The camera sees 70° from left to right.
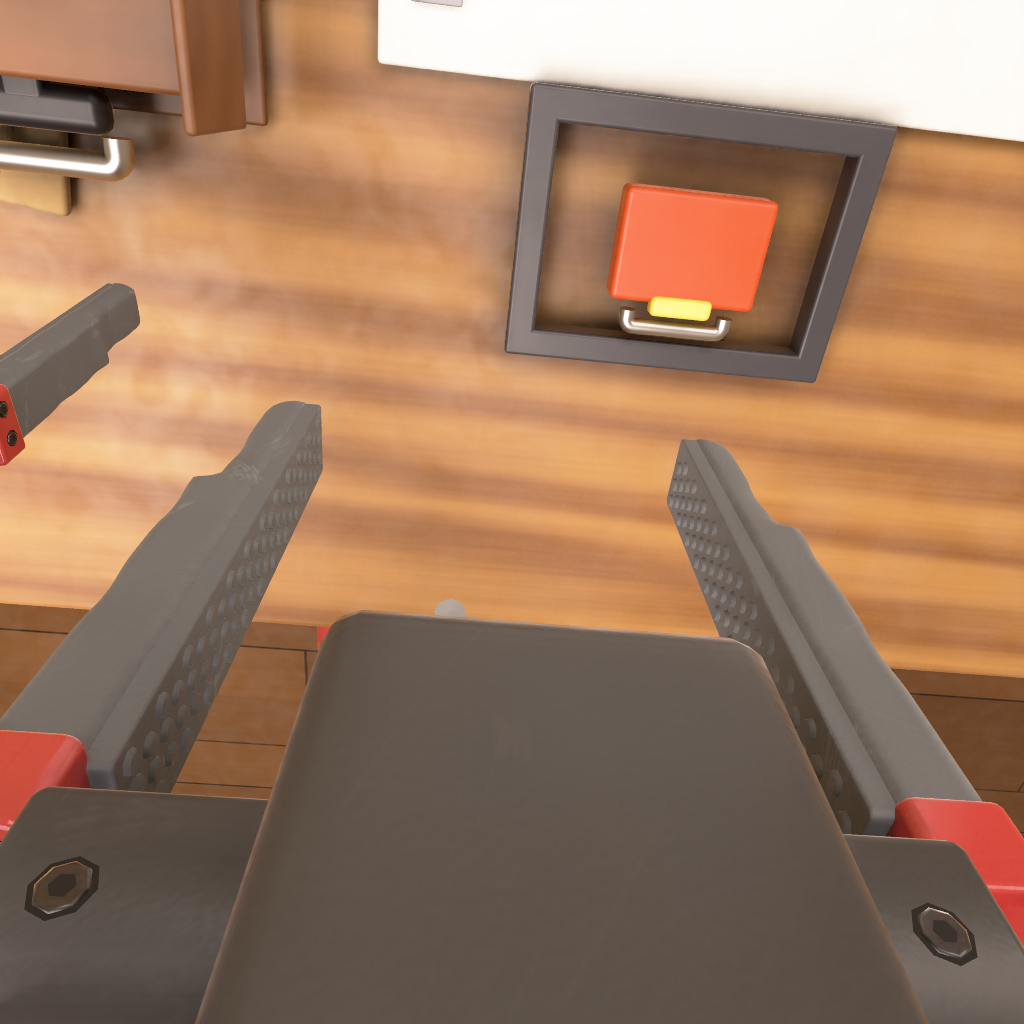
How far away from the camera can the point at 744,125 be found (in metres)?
0.320

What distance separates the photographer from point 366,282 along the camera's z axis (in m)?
0.375

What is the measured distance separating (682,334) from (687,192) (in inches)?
2.55

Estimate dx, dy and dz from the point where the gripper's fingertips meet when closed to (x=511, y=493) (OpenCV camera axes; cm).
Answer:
(0.2, 0.2, 27.0)

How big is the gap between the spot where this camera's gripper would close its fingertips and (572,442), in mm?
258

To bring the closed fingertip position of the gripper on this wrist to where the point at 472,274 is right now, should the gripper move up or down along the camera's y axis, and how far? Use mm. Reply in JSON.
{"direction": "up", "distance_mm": 109}

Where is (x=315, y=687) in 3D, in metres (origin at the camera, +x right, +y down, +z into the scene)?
(-0.012, 0.011, 0.044)

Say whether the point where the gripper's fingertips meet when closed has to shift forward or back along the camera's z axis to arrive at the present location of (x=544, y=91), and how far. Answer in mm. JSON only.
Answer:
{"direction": "forward", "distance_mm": 144}

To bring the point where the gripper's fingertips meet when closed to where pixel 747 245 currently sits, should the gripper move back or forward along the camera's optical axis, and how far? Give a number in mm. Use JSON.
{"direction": "forward", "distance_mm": 168}

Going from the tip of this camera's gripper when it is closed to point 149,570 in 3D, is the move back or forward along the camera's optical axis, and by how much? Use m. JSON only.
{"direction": "back", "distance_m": 0.066}

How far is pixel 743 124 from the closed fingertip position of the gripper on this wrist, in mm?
242

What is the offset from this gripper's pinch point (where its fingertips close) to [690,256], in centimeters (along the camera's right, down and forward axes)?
(8.6, -10.5, 17.0)

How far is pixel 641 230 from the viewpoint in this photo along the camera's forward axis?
33.2 centimetres

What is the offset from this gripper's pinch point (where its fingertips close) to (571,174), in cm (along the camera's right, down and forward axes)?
(3.1, -14.9, 18.3)

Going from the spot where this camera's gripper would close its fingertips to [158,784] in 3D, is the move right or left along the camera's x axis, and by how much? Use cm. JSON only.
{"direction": "left", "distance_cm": 4.0}

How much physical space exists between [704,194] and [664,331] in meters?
0.063

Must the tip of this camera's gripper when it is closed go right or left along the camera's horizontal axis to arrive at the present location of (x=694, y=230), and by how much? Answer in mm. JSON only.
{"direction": "right", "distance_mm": 86}

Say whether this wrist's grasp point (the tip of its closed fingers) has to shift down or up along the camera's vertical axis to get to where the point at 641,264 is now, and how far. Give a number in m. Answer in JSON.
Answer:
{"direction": "up", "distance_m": 0.102}

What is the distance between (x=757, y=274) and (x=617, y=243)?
68 millimetres

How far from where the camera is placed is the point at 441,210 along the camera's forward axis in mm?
358
